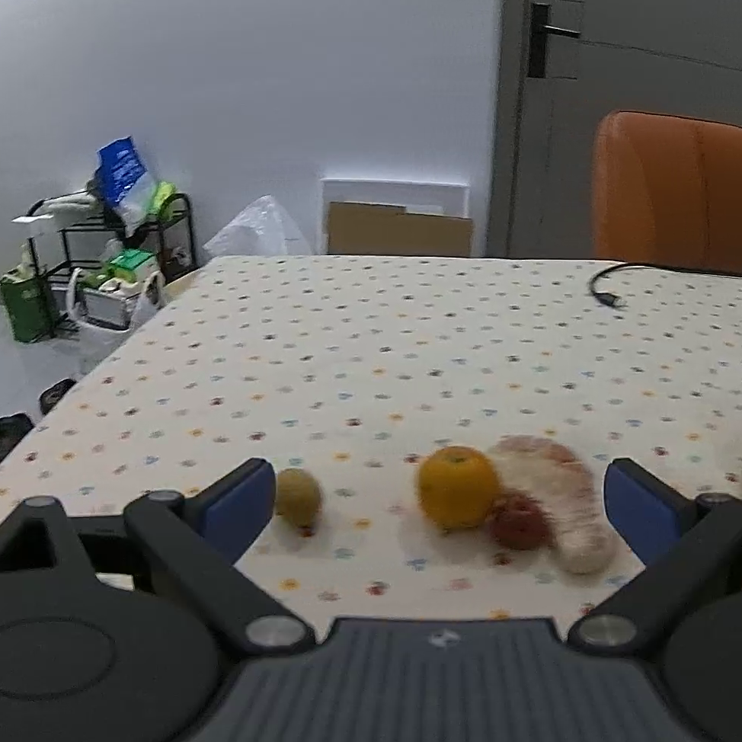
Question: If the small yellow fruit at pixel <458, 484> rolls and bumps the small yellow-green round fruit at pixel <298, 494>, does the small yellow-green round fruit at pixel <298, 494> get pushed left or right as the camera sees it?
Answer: left

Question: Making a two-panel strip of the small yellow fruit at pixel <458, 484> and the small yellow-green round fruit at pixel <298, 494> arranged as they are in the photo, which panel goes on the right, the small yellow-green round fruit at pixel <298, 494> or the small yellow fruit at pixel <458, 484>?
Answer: the small yellow fruit

